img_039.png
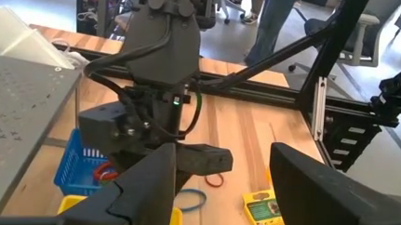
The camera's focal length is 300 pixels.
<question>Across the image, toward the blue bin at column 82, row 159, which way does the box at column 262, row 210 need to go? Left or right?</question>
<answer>Left</answer>
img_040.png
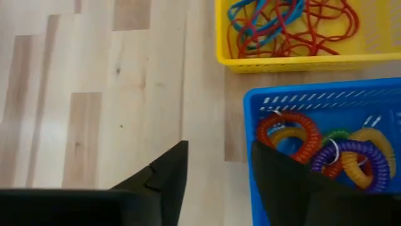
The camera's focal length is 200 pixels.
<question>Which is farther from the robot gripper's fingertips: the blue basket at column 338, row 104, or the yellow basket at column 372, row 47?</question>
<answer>The yellow basket</answer>
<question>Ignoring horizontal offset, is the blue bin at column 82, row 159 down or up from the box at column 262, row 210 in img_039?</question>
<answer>Up</answer>
